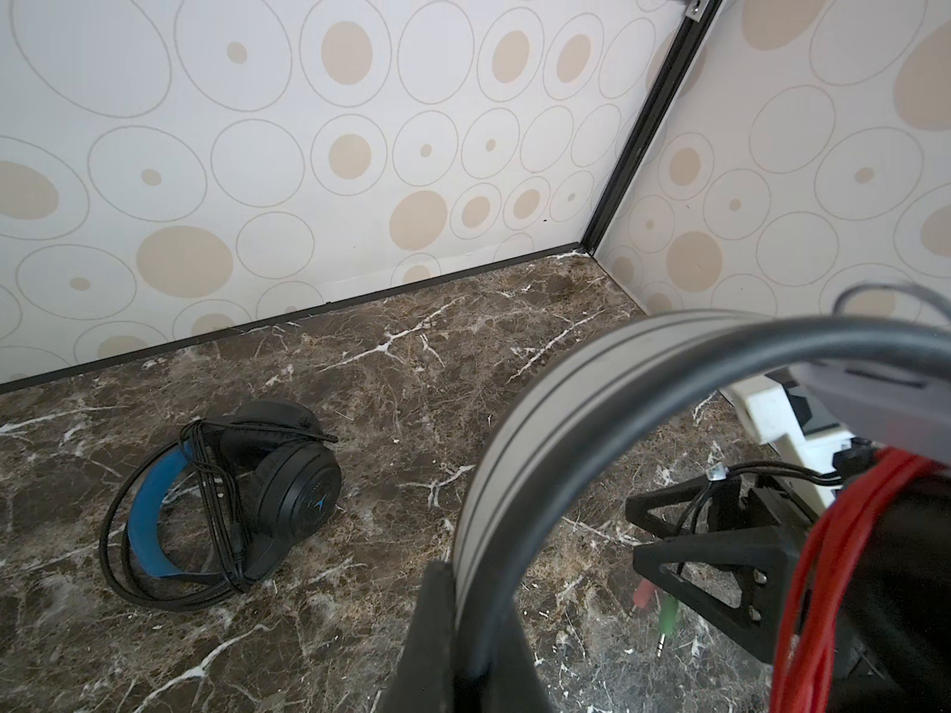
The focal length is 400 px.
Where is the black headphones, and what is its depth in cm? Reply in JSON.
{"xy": [263, 447], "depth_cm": 41.5}
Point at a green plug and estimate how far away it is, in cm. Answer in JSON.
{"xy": [667, 620], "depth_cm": 45.9}
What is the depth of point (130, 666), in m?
0.360
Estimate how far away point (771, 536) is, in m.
0.213
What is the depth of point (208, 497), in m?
0.398
